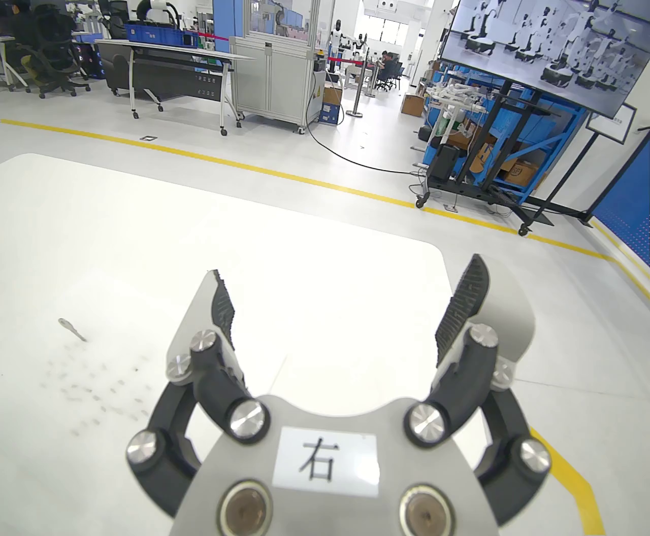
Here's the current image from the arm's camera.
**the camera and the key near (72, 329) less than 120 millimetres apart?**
no

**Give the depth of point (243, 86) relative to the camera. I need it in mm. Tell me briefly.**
The depth of point (243, 86) is 2878 millimetres.

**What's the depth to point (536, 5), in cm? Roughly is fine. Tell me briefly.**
Point (536, 5) lies at roughly 132 centimetres from the camera.

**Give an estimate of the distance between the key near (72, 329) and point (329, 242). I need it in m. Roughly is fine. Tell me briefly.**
Measured point to point, the key near (72, 329) and point (329, 242) are 0.38 metres apart.

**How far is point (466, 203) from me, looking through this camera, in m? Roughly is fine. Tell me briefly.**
The depth of point (466, 203) is 2.39 metres.

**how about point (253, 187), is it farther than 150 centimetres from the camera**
yes

